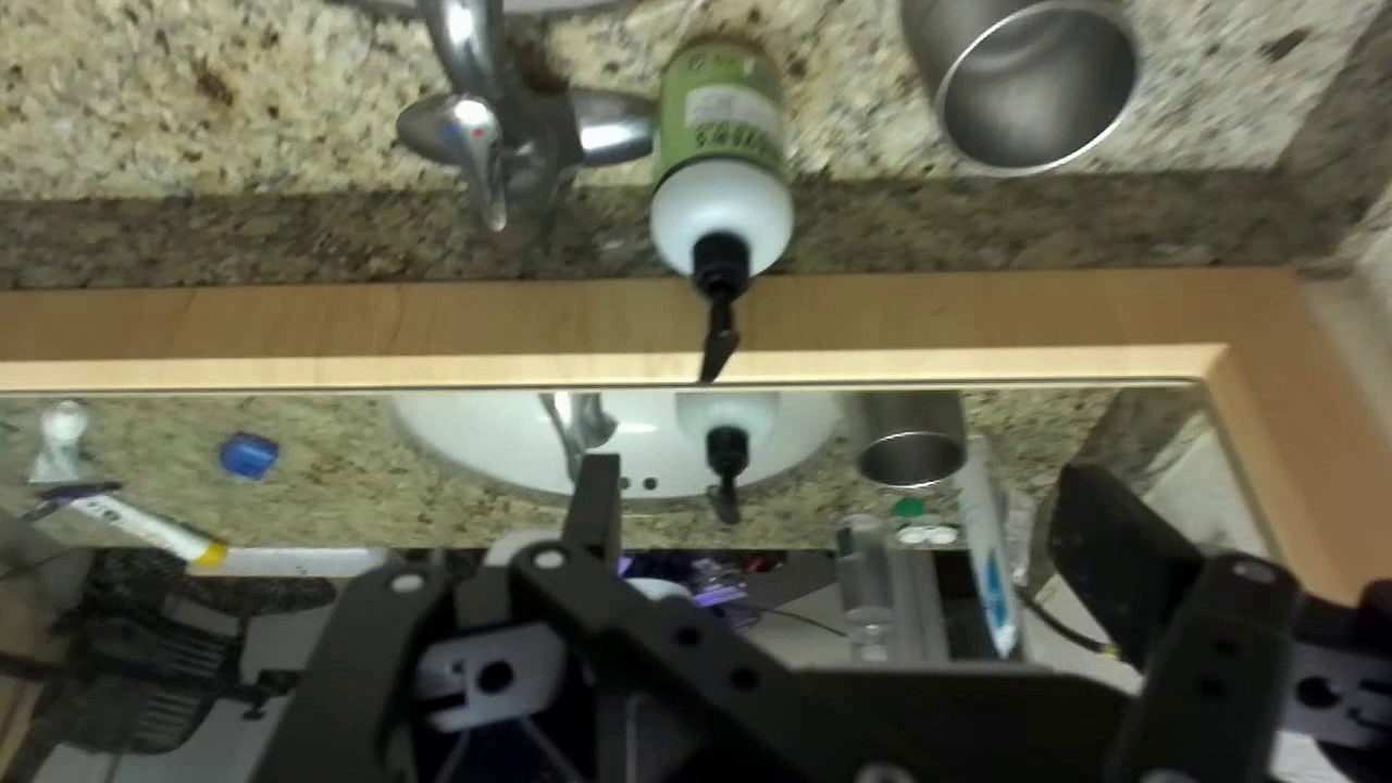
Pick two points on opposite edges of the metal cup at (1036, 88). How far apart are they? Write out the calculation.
Real span ≈ 9.9 cm
Edges: (922, 88), (1136, 88)
Span in the image = 1136 - 922 = 214 px
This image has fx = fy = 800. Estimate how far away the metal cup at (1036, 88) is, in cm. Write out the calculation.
Distance from the camera = focal length * real span / span in the image = 800 * 9.9 / 214 = 37.0 cm
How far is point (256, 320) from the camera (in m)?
0.451
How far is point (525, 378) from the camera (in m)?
0.430
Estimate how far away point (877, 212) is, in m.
0.482
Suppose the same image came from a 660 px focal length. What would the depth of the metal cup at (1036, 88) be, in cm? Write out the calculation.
Distance from the camera = focal length * real span / span in the image = 660 * 9.9 / 214 = 30.5 cm
